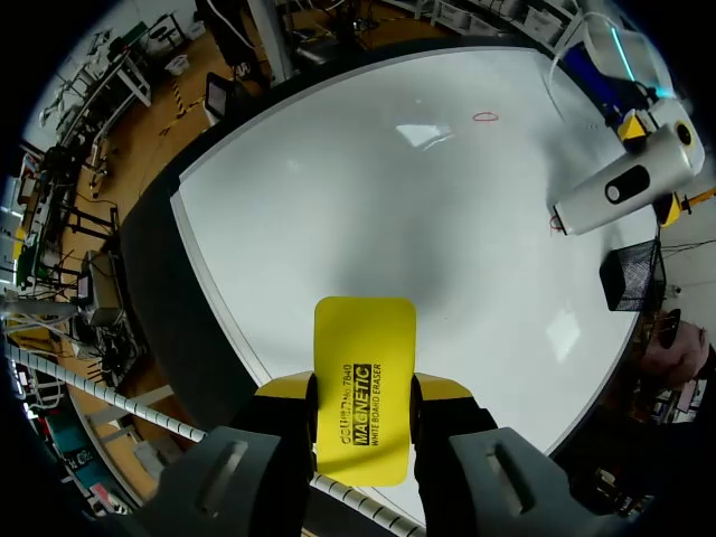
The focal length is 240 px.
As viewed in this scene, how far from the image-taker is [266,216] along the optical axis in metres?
0.206

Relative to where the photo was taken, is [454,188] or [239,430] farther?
[454,188]

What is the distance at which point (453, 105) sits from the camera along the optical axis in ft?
0.733

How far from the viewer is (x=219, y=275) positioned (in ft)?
0.655

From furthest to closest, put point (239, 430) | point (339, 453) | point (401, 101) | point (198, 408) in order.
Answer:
point (401, 101) → point (198, 408) → point (339, 453) → point (239, 430)

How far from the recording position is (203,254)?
0.662 feet

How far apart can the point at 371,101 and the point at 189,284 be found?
288 millimetres

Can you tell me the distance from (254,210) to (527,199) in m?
0.292

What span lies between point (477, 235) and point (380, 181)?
105 millimetres

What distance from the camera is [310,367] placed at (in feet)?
0.627

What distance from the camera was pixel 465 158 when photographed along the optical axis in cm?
21.4

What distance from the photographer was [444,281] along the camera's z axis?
0.200 m

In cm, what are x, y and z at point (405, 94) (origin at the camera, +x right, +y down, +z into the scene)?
(5.1, -22.0, 22.4)

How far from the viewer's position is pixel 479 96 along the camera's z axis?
22.7 centimetres

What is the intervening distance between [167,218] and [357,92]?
10.93 inches

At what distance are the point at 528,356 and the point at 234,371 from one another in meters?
0.297

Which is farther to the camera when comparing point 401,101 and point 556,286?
point 401,101

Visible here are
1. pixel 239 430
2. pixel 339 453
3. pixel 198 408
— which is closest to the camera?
pixel 239 430

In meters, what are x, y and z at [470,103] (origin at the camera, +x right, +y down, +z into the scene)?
(0.139, -0.223, 0.225)

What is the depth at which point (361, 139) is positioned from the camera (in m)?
0.215

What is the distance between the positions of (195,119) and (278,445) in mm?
1870

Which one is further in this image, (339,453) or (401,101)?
(401,101)

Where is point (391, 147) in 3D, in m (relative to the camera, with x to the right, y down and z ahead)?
(0.027, -0.129, 0.214)
